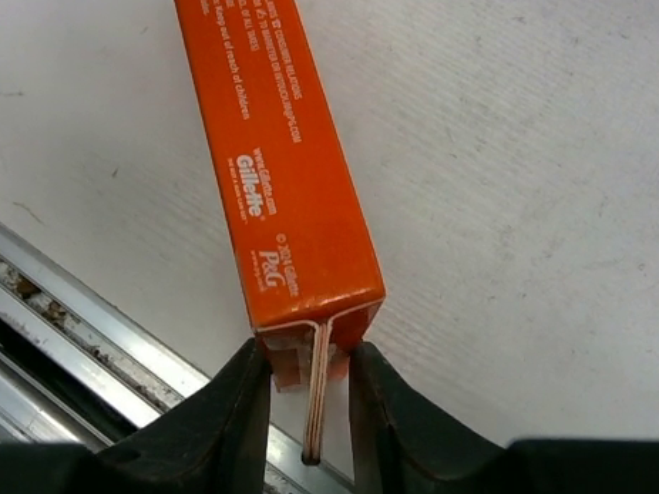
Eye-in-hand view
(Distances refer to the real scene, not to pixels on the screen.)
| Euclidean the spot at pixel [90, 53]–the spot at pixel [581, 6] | 20.6 centimeters |
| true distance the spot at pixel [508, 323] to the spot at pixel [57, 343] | 16.2 centimeters |
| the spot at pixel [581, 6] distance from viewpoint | 24.0 centimeters |
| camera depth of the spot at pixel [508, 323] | 19.9 centimeters |
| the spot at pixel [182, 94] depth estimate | 22.8 centimeters |
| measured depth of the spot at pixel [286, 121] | 12.6 centimeters |
